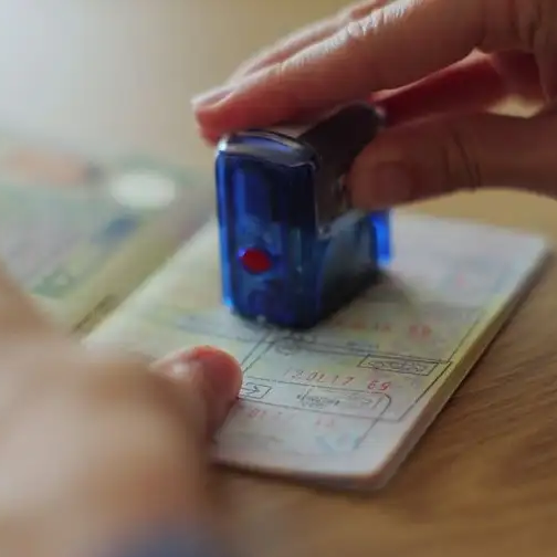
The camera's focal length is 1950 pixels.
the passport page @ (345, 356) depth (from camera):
475 mm
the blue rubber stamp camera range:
474 mm
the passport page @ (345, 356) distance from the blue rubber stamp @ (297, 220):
35 mm
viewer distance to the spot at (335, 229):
484 mm
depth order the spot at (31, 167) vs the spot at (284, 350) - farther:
the spot at (31, 167)
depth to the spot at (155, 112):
603 mm
